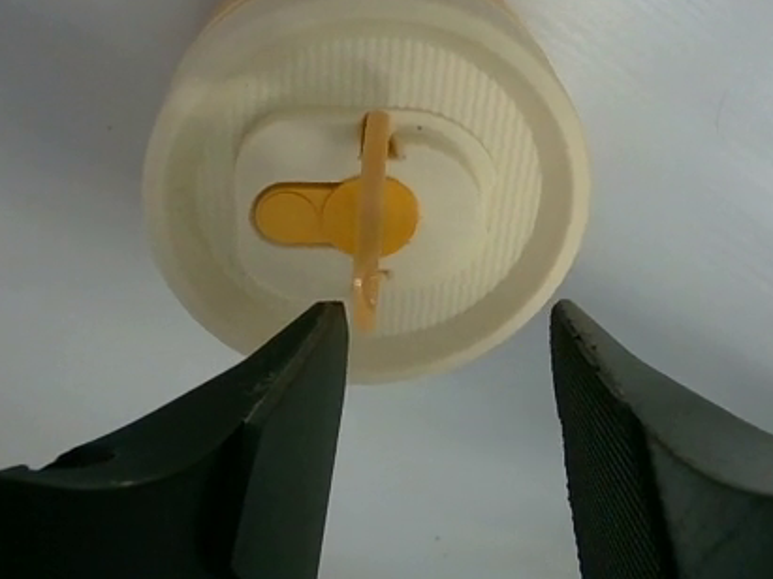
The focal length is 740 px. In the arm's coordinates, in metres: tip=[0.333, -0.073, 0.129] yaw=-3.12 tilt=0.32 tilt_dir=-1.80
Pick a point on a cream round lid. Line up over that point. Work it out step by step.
Cream round lid: pixel (367, 147)
Spot straight below the gripper: (428, 190)
Error right in the image ≈ -0.015 m
Error up in the image ≈ 0.017 m
Image right, in the arm's axes = (cos(yaw), sin(yaw)) = (cos(-3.12), sin(-3.12)) = (-1.000, -0.022)
Image up, in the arm's axes = (-sin(yaw), cos(yaw)) = (0.022, -1.000)
Move = error right × image right + error up × image up = -0.015 × (-1.000, -0.022) + 0.017 × (0.022, -1.000) = (0.015, -0.017) m
Target = tip + move = (0.333, -0.073) + (0.015, -0.017) = (0.348, -0.090) m
Distance to move = √(0.015² + (-0.017)²) = 0.023 m
Lined up already (within 0.02 m)? 0.023 ≥ 0.02, so no
